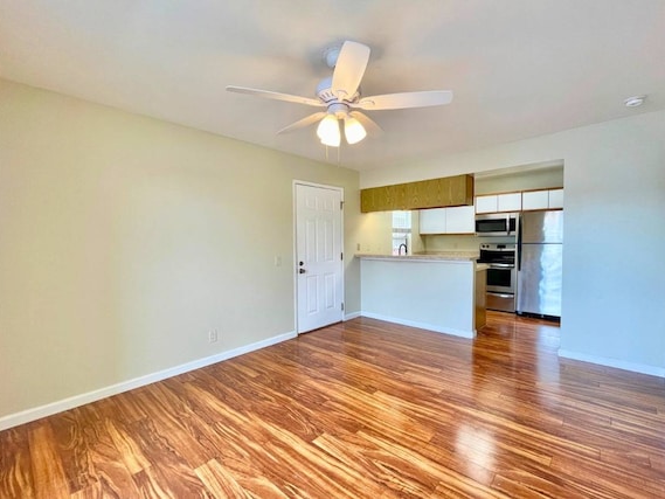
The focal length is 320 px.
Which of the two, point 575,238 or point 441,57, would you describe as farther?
point 575,238

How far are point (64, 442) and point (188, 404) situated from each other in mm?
758

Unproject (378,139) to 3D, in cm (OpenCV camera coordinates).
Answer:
(50, -121, 351)

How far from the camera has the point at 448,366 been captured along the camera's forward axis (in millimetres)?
3212

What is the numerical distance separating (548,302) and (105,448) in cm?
564

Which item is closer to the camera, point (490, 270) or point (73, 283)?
point (73, 283)

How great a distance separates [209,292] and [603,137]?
419 centimetres

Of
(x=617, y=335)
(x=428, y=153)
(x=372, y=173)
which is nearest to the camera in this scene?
(x=617, y=335)

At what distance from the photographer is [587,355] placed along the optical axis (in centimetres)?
330

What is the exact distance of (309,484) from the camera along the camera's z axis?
1702 mm

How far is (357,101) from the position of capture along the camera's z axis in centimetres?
196

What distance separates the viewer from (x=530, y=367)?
10.4 feet

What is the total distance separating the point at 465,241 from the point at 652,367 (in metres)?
3.54

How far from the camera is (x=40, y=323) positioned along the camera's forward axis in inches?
90.8

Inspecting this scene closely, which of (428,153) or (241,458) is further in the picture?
(428,153)

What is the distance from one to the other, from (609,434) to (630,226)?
6.40ft

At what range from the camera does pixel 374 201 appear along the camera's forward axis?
16.4 ft

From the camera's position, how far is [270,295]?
12.8ft

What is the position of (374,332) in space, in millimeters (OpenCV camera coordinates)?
(570, 1130, 4344)

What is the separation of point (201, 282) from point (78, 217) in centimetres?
116

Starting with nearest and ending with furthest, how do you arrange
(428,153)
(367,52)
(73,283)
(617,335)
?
(367,52) → (73,283) → (617,335) → (428,153)

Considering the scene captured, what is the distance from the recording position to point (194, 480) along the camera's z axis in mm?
1728

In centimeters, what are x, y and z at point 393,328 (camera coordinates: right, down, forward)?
(86, 112, 451)
